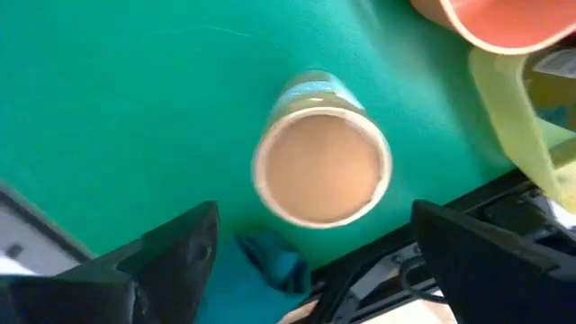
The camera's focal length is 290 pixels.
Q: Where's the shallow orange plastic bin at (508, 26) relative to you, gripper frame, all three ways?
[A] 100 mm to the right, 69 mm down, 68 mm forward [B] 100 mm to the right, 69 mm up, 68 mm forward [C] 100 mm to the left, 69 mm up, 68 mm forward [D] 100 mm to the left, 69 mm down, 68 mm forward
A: B
